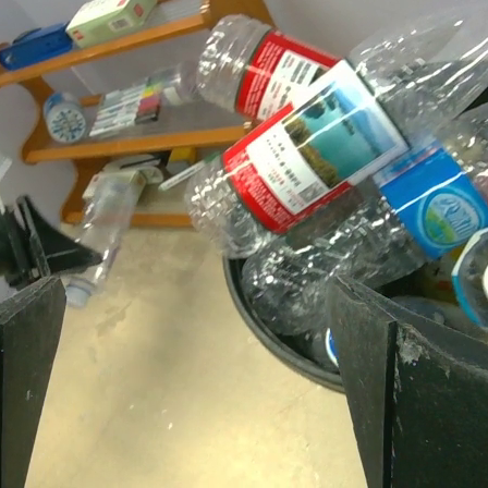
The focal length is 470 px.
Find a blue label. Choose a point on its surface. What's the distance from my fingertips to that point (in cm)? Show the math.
Where the fingertips would meet: at (194, 283), depth ≈ 15.0 cm
Blue label: at (432, 196), depth ≈ 24.6 cm
Ahead = object depth - fingertip depth = 24.6 - 15.0 = 9.6 cm
Right of the fingertips ≈ 12.4 cm
Down from the fingertips ≈ -3.5 cm
Straight-line distance = sqrt(ahead^2 + right^2 + down^2) = sqrt(9.6^2 + 12.4^2 + (-3.5)^2) = 16.1 cm
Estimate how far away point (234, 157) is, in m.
0.27
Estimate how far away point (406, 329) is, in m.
0.10
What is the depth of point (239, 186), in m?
0.27
